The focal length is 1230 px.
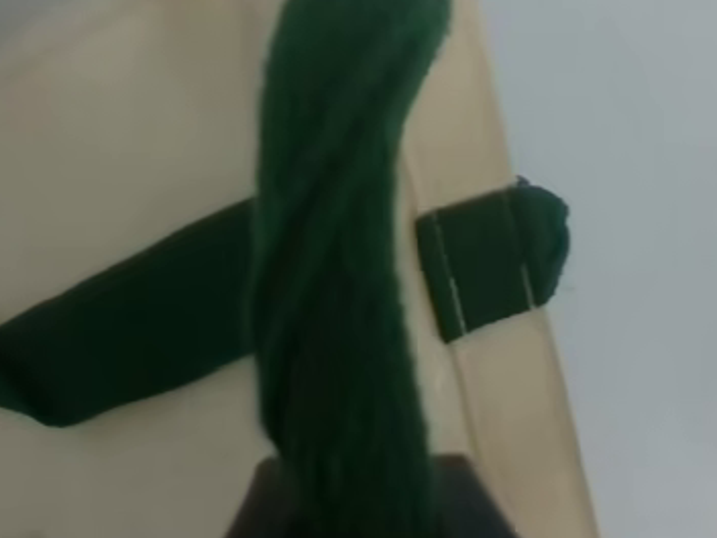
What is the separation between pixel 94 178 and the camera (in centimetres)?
42.3

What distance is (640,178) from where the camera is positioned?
0.459m

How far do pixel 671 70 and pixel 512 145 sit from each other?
0.228ft

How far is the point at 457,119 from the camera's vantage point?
446mm

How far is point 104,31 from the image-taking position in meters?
0.432

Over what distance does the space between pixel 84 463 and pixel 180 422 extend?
1.33 inches

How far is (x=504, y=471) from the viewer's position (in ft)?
1.417

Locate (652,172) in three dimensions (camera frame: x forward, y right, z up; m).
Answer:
(0.461, 0.109, 0.036)

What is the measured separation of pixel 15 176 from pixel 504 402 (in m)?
0.186

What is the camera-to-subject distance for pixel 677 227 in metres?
0.459

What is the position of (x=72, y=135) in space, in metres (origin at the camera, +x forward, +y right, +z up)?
(0.425, -0.099, 0.046)

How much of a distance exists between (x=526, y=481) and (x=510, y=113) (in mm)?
133

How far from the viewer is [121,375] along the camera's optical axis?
0.407 metres

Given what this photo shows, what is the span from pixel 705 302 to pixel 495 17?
0.427 ft

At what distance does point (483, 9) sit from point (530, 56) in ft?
0.081

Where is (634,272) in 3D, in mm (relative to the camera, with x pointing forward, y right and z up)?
(454, 101, -1)

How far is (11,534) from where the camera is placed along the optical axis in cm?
40.3

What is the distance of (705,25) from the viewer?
47.2 centimetres
